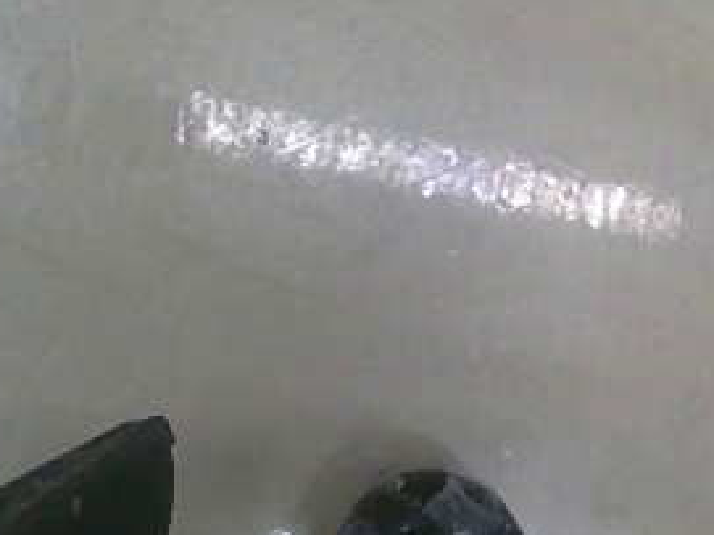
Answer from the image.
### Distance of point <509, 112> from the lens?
0.223m

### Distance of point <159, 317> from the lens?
0.208m

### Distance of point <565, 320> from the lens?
0.227m

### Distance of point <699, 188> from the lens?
0.233m

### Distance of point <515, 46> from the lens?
0.223m

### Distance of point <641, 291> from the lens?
0.231m

